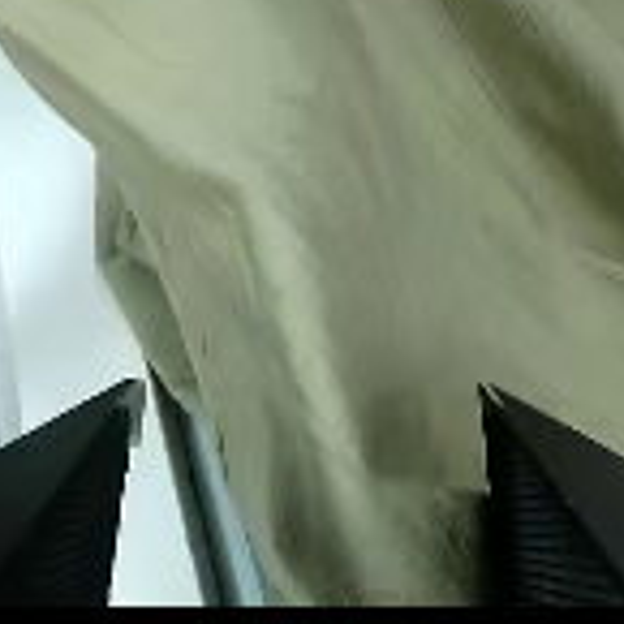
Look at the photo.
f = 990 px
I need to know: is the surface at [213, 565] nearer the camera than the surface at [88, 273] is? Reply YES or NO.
YES
